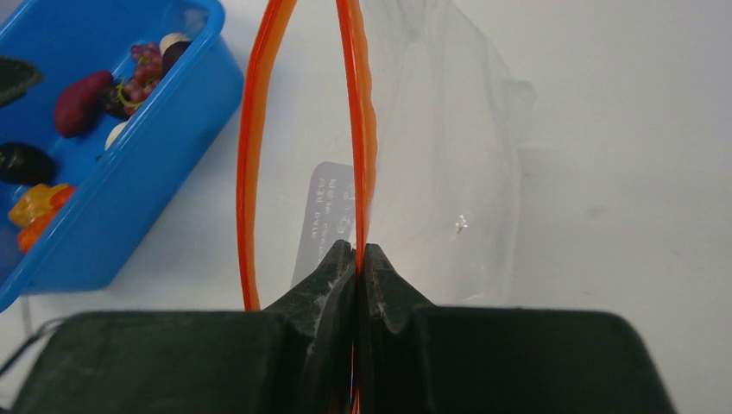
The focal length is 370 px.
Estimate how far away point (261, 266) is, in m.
0.422
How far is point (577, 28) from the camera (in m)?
0.424
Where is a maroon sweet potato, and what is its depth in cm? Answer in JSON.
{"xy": [77, 103], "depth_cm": 51.7}
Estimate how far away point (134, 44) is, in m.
0.579
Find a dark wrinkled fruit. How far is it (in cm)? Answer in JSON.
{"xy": [113, 105], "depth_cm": 50.4}
